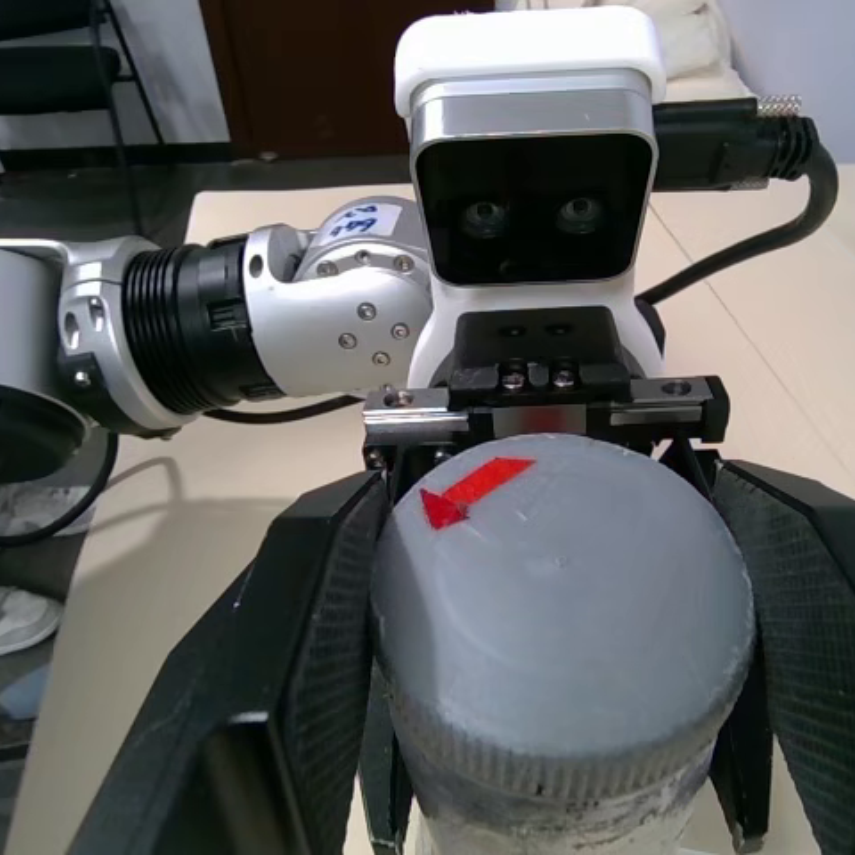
How about the lid, does it exceed 0.02 m across?
yes
How far back from the lens is the lid? Round it.
0.08 m
